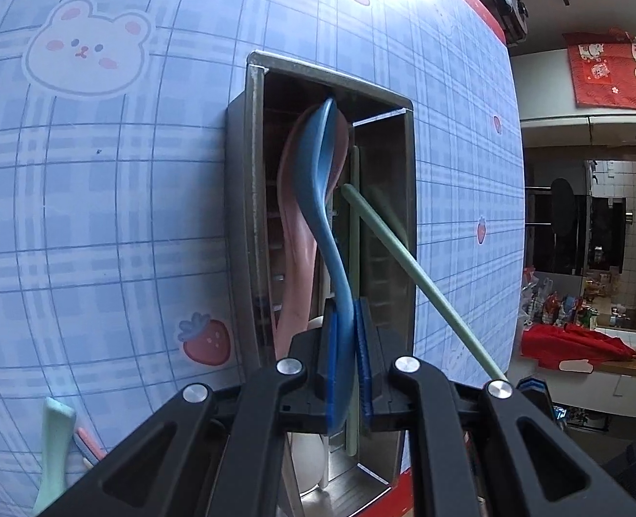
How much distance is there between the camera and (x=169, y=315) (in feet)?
0.402

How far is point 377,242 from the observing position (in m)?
0.171

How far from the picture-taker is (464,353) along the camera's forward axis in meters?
0.314

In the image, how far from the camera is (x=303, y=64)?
102 mm

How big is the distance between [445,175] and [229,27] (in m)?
0.209

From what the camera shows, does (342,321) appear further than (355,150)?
No

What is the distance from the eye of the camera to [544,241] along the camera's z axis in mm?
2669

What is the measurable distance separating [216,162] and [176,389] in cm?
11.1

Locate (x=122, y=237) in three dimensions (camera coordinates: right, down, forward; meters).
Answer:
(-0.083, -0.007, 0.106)

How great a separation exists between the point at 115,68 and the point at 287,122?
93 mm

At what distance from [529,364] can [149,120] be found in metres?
2.561

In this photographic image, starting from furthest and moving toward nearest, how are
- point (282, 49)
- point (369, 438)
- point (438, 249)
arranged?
1. point (438, 249)
2. point (369, 438)
3. point (282, 49)

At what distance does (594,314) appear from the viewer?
6.000 ft

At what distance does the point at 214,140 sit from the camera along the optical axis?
125 millimetres

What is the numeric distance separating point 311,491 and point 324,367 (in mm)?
189

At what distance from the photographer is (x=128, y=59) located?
0.091 meters

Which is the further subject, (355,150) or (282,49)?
(355,150)

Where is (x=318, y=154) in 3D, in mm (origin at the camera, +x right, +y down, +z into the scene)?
(0, -40, 112)

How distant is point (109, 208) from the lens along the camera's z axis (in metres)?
0.101

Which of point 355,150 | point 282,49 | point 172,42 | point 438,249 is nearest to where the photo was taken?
point 172,42

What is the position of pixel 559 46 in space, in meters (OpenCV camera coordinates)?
(1.455, -1.269, 1.012)

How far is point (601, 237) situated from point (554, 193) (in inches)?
98.59

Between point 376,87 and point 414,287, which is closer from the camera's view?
point 376,87
